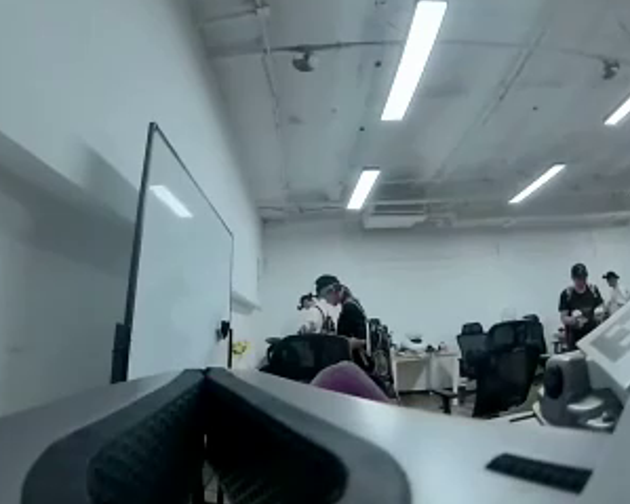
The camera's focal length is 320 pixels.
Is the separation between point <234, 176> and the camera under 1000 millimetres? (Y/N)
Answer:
N
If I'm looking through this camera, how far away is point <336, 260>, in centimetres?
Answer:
In this image, the depth of point <336, 260> is roughly 482.2 centimetres.
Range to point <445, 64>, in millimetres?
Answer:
Looking through the camera, point <445, 64> is about 2592 millimetres away.
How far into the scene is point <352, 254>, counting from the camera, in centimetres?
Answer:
The distance between the lens and point <352, 254> is 487.5 centimetres.
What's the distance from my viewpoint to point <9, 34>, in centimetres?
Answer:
The z-distance from the camera to point <9, 34> is 34.0 centimetres.
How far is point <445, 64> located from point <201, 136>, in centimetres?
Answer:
As the crow flies, point <445, 64> to point <201, 136> is 222.9 centimetres.
